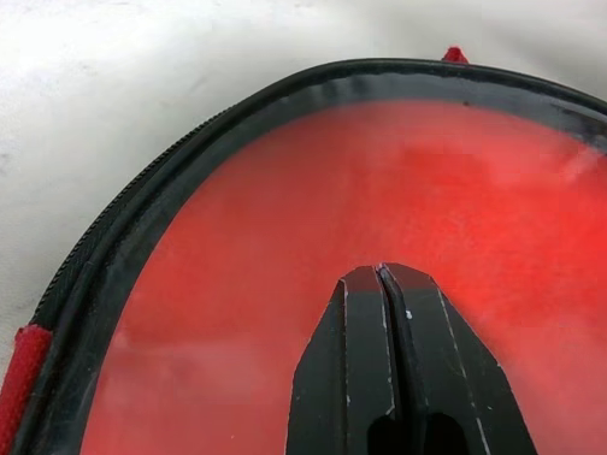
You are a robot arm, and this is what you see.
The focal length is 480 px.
Of the paddle at (448, 218) and the surface at (104, 22), the one with the larger depth is the surface at (104, 22).
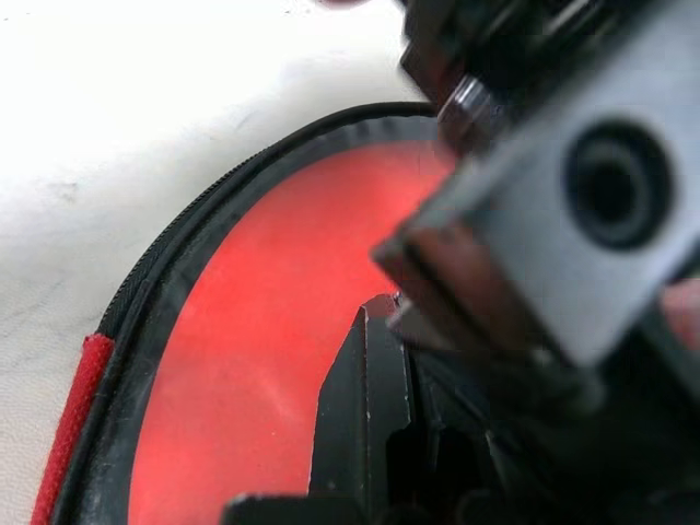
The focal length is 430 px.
Of the table tennis paddle at (273, 328) and the surface at (321, 129), the one with the larger depth is the surface at (321, 129).
